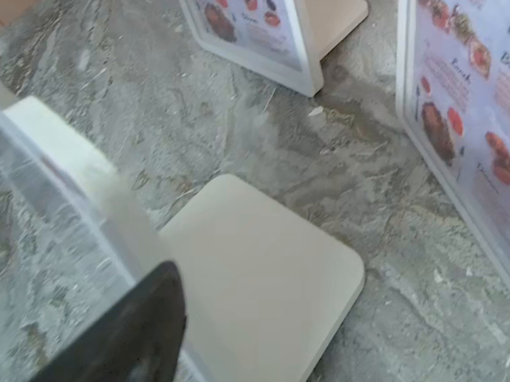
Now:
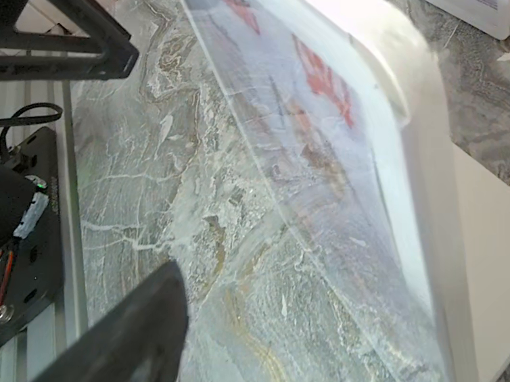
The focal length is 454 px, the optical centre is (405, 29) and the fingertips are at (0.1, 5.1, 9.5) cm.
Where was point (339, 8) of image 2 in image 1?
[60, 150]
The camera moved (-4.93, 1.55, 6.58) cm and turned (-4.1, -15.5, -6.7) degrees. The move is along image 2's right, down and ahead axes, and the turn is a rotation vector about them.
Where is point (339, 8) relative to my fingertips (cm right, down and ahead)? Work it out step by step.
In image 1: (60, 150)
Lens distortion: small
Corrected for the turn = (60, 150) rotated by (4.1, 15.5, 6.7) degrees = (219, 73)
Parallax in x = 219 − 339 = -120 px
Pixels from centre = 219 − 405 = -186 px
Depth = (focal length × move right − pixels from centre × move ahead) / parallax = (454 × (-4.93) − (-186) × 6.58) / (-120) = (-2238.22 − (-1223.88)) / (-120) = -1014.34 / (-120) = 8.5 cm
Right of the camera = (x − centre x) × depth / focal length = (339 − 405) × 8.5 / 454 = -1.2 cm
Down from the camera = (y − centre y) × depth / focal length = (8 − 29) × 8.5 / 454 = -0.4 cm
From the fingertips = (right, down, depth) − fingertips = (-1.2, -0.4, 8.5) − (0.1, 5.1, 9.5) = (-1.3, -5.5, -1.0) cm
Between the fingers? no
